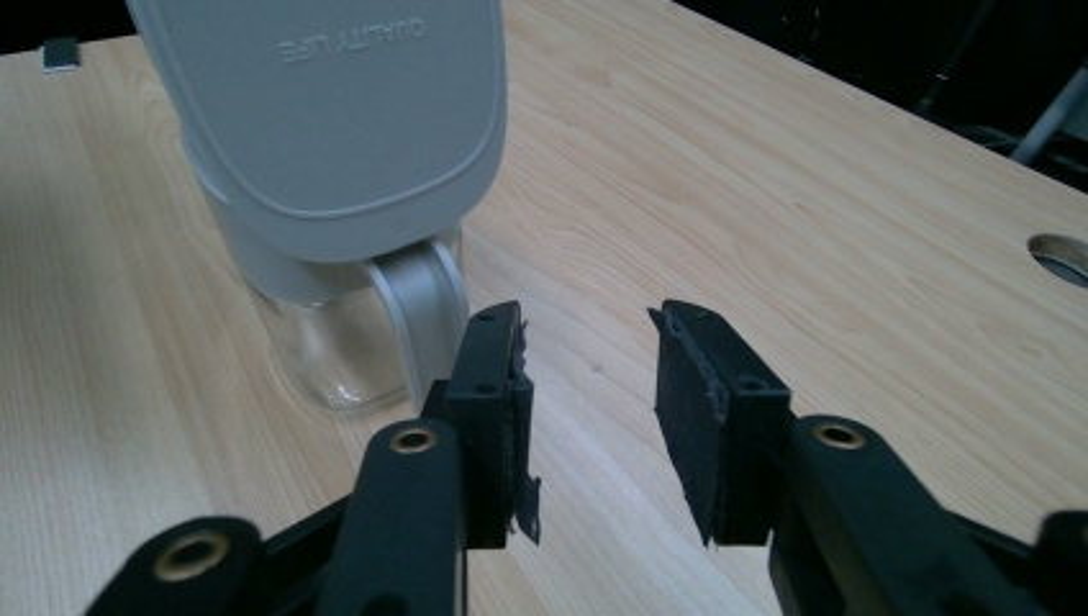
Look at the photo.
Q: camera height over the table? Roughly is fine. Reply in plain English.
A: The camera is at 8 inches.
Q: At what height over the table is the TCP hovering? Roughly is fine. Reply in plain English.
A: I'd estimate 4 inches.
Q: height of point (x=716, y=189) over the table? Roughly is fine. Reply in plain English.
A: It's 0 inches up.
